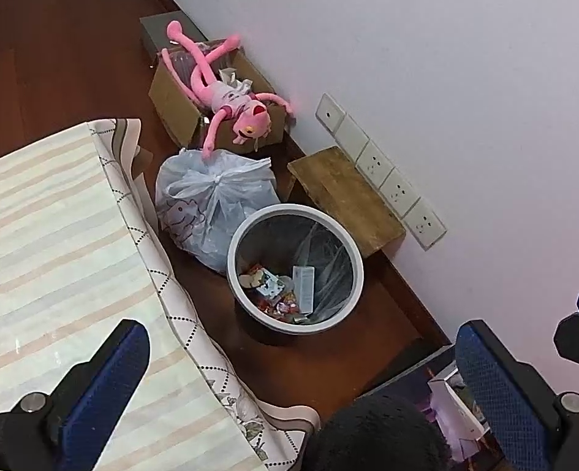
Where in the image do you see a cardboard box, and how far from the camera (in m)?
[174,96], 0.958 m

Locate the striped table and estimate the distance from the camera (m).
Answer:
(9, 262), 0.387 m

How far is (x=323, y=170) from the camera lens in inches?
34.56

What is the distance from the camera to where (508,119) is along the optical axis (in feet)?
1.751

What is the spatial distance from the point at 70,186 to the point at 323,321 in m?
0.459

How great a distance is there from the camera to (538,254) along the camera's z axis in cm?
58.6

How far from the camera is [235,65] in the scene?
108.8 centimetres

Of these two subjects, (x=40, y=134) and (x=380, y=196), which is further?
(x=40, y=134)

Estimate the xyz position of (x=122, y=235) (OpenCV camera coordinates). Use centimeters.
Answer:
(-21.2, 0.2, 44.4)

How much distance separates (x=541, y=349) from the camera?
648 millimetres

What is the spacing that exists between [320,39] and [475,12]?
411 mm

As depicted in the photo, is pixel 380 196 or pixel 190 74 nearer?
pixel 380 196

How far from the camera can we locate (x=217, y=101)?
91.9cm

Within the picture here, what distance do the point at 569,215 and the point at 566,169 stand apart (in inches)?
3.18

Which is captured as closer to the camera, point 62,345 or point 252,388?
point 62,345

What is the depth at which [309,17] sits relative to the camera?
80.0 centimetres

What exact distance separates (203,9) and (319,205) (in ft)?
3.024

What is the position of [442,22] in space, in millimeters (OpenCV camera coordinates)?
(269, -372, 545)

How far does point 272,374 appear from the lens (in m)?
0.829
